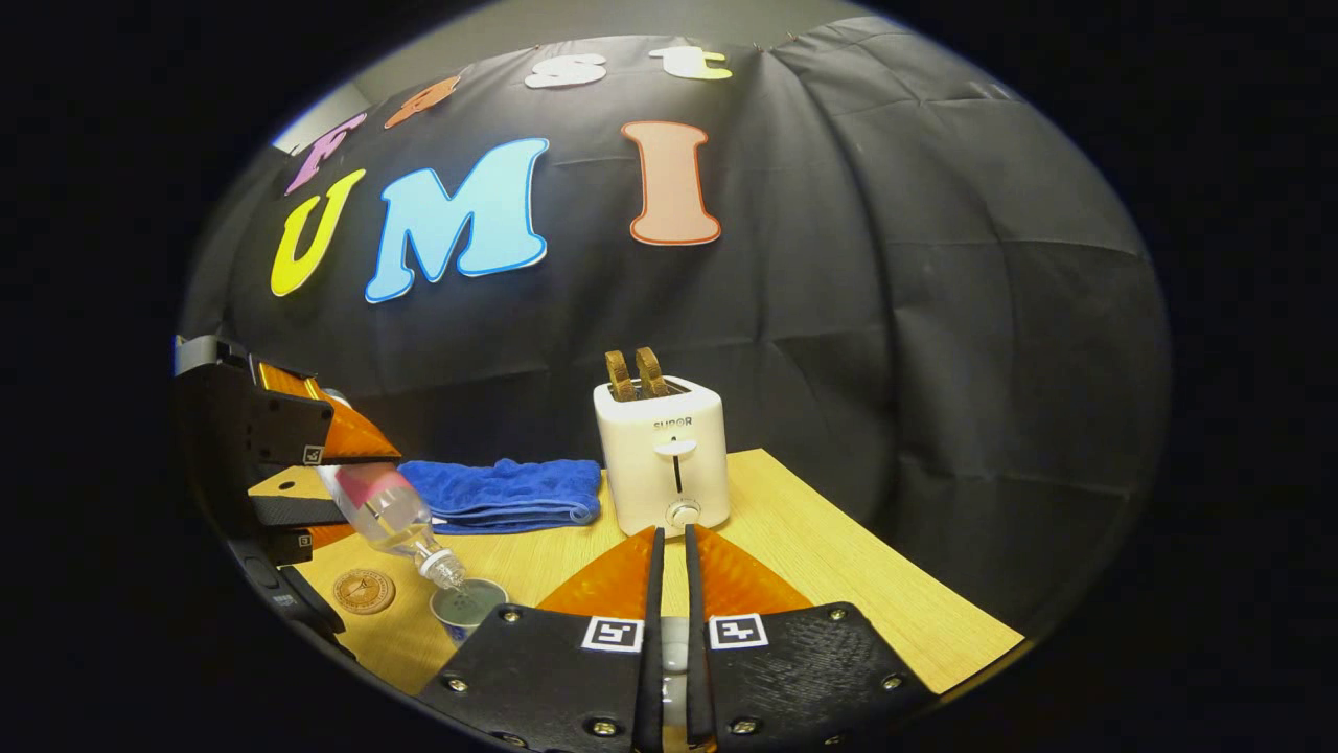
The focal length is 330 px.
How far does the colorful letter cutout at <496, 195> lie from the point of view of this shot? about 42.6 centimetres
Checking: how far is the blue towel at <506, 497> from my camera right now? about 37.9 centimetres
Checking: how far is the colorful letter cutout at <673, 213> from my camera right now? about 51.4 centimetres
